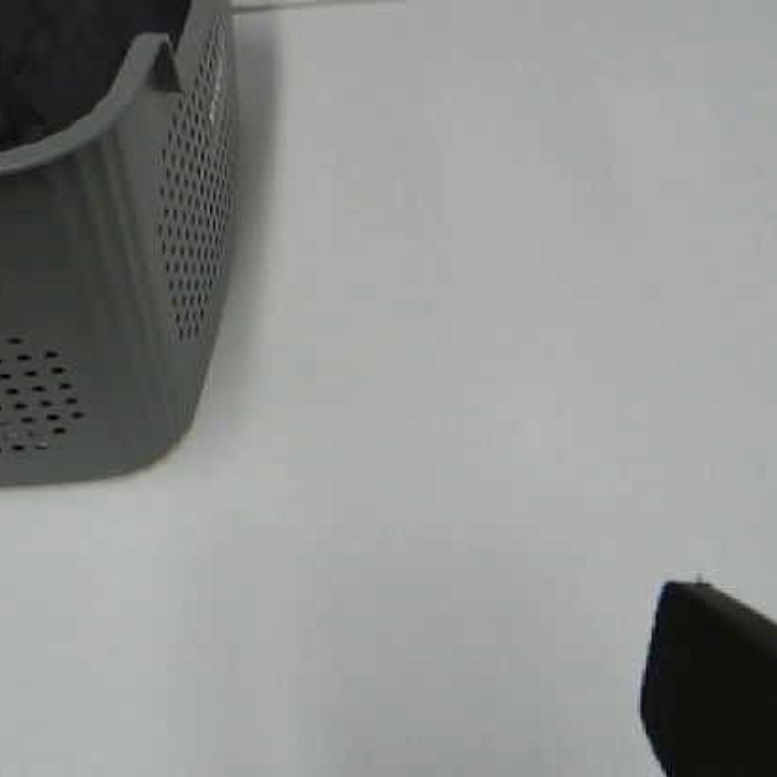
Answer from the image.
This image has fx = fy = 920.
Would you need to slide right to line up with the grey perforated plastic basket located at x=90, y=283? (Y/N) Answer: N
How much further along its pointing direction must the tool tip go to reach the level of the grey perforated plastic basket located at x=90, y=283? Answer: The grey perforated plastic basket located at x=90, y=283: 0.222 m.
